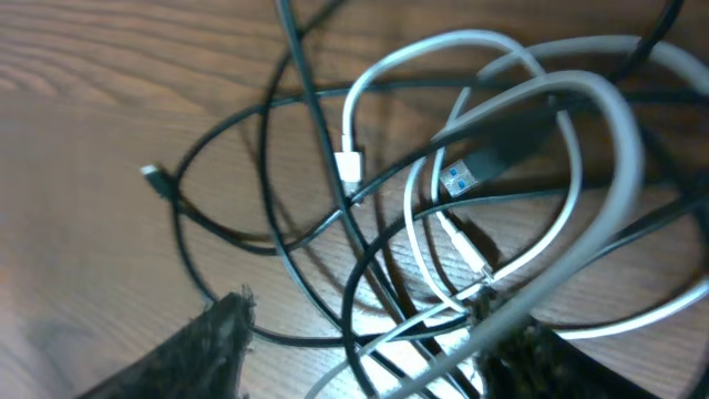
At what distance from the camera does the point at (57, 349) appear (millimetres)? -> Approx. 310 millimeters.
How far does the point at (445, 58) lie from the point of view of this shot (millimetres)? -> Approx. 157 millimeters.
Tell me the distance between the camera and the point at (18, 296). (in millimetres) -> Approx. 332 millimeters.
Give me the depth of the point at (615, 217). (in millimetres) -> Approx. 135 millimeters.
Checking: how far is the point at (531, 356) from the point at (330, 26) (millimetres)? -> Approx. 168 millimeters.
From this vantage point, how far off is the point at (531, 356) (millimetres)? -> Approx. 67 millimeters.
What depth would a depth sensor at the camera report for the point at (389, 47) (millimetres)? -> Approx. 168 millimeters.
